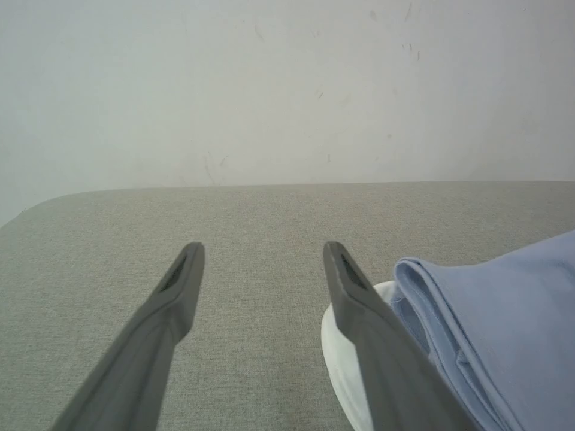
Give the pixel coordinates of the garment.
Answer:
(539, 311)

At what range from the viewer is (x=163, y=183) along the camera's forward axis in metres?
0.660

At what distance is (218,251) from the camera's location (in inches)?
12.09

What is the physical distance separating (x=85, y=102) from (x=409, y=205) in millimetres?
618

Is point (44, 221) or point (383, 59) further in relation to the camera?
point (383, 59)

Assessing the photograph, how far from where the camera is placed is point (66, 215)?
0.404 m

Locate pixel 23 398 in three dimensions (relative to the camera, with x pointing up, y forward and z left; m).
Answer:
(-0.126, 0.180, 0.182)

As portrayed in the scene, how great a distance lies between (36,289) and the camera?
0.267m

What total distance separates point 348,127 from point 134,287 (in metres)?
0.513

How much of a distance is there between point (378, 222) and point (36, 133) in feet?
2.267

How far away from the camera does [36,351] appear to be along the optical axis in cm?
20.9

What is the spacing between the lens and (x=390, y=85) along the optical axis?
0.586 m

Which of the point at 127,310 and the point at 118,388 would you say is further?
the point at 127,310

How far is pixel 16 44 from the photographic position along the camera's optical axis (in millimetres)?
496

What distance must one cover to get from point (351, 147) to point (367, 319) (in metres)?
0.607

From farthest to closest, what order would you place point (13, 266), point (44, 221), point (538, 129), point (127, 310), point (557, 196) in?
point (538, 129)
point (557, 196)
point (44, 221)
point (13, 266)
point (127, 310)

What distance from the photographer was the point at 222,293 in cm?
25.6

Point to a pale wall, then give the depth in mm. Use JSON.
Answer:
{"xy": [252, 89], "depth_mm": 570}

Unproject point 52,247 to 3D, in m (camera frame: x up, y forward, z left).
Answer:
(-0.038, 0.330, 0.279)
